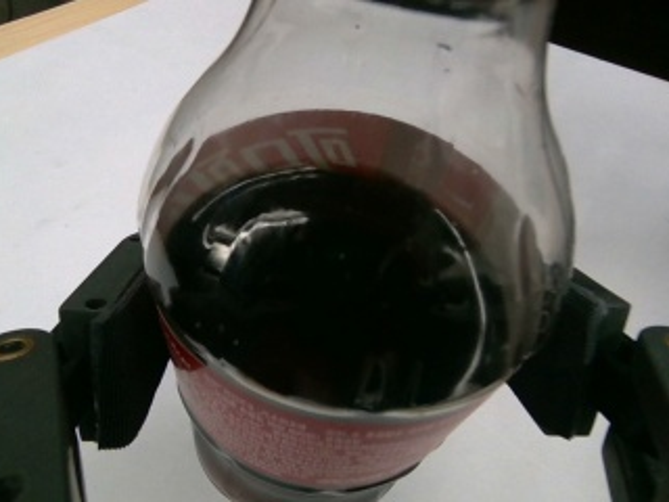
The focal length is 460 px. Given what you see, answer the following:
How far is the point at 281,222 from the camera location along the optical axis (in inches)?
2.66

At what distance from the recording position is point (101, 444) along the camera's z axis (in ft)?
0.246

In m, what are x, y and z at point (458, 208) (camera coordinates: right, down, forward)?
(0.019, -0.007, 0.072)

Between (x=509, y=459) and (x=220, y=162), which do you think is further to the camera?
(x=509, y=459)

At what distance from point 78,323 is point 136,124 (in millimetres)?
280

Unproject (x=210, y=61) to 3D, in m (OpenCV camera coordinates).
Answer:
(-0.105, -0.159, 0.371)

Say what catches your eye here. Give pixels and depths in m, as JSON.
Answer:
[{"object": "bottle", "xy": [350, 302], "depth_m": 0.066}]

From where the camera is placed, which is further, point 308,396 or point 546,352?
point 546,352

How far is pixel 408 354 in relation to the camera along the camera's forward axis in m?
0.066

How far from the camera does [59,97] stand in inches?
12.52

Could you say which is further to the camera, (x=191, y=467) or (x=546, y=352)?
(x=191, y=467)

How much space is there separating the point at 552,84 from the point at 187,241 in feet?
1.405

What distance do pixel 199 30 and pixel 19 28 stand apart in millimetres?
179

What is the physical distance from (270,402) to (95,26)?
0.440 meters

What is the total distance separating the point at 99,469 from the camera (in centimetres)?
17.6

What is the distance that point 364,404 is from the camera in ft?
0.210

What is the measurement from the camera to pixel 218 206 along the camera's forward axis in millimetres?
69

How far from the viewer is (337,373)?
6.4cm
